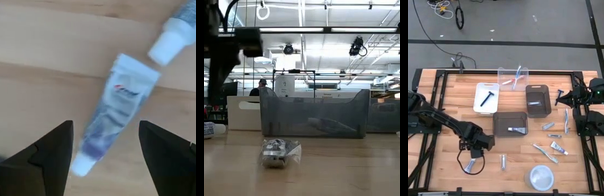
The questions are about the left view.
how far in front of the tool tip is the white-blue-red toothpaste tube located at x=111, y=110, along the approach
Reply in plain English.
The approach-axis offset between the TCP and the white-blue-red toothpaste tube located at x=111, y=110 is 2.8 cm.
